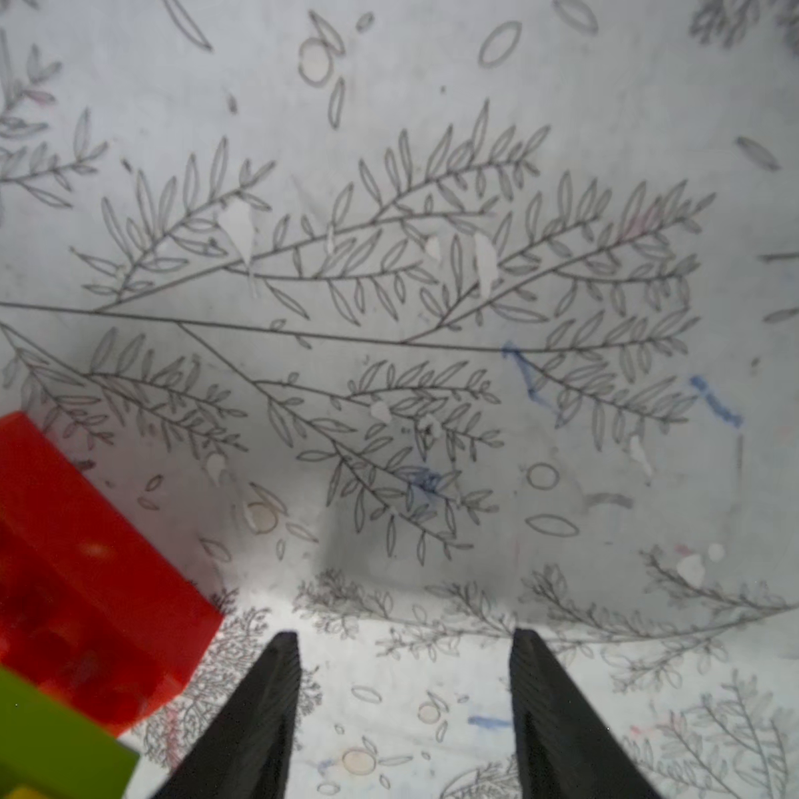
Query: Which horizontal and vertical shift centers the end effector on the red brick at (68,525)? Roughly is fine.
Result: Left 7 cm, up 2 cm.
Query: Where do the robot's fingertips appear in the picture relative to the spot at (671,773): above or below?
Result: Above.
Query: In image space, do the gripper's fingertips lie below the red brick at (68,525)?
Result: Yes.
